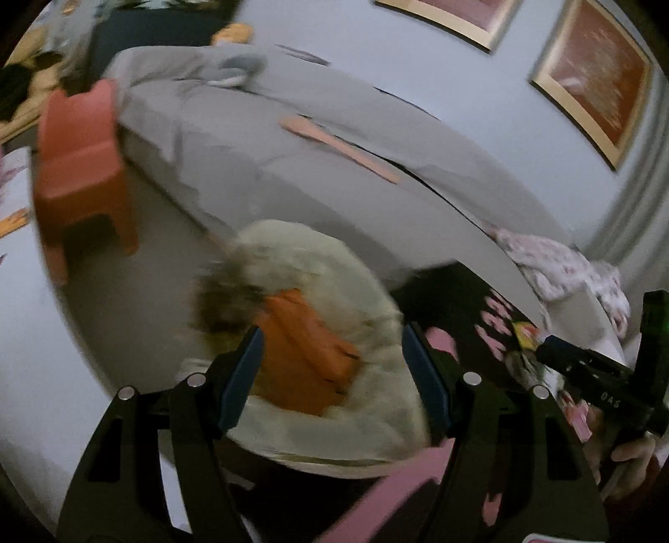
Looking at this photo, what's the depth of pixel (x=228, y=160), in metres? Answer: 0.631 metres.
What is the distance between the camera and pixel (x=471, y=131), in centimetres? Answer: 99.7 centimetres.
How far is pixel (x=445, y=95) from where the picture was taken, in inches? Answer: 38.1 inches.
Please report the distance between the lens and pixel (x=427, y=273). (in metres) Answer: 0.523 metres.
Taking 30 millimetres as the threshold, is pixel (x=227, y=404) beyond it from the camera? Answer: Yes.
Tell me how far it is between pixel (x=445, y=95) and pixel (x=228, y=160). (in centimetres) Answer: 106.5 centimetres.
